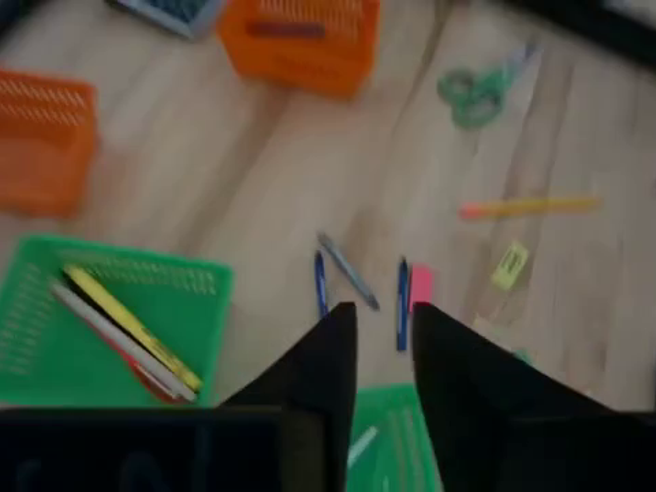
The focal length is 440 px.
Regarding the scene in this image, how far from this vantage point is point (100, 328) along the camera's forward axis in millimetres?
344

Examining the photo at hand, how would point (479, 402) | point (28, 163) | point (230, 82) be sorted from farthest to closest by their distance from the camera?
point (230, 82) → point (28, 163) → point (479, 402)

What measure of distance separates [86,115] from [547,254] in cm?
45.0

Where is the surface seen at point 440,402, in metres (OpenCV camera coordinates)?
(0.021, 0.029, 0.082)

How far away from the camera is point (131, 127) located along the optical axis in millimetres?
433

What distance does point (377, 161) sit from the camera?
0.46m

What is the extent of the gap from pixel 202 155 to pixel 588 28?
53.4 centimetres

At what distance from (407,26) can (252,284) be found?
0.38m

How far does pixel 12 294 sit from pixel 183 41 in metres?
0.31

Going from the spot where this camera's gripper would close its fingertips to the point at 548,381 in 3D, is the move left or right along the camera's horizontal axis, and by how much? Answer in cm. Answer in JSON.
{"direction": "right", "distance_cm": 1.8}

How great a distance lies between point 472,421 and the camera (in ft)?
0.22

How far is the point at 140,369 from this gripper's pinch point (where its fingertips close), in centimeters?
28.7

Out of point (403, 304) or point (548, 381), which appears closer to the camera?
point (548, 381)

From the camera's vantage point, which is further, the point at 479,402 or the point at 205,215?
the point at 205,215

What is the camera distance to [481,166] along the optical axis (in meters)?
0.48

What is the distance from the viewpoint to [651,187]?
1.671 ft

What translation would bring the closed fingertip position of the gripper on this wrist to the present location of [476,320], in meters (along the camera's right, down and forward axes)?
(0.125, 0.051, 0.304)

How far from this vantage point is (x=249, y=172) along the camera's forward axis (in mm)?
434

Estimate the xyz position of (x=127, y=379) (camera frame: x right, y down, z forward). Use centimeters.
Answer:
(-15.4, 10.3, 34.8)

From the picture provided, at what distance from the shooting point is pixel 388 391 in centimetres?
32.3

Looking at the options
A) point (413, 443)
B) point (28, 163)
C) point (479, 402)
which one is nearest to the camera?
point (479, 402)

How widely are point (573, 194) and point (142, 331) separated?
459 mm

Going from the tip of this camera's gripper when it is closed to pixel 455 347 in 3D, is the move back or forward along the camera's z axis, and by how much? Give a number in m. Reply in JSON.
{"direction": "back", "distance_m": 0.031}

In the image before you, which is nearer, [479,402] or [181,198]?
[479,402]

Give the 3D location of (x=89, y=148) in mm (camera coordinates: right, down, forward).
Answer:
(-209, -86, 397)

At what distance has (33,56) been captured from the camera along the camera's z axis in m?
0.45

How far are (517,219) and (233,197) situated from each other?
29.4cm
